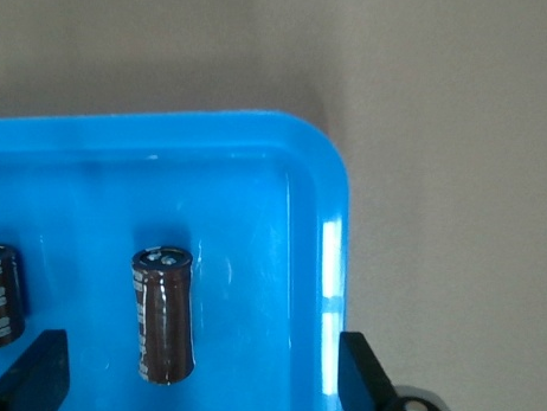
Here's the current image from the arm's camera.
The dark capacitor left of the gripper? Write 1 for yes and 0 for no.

1

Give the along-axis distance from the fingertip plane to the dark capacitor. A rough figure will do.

4 centimeters

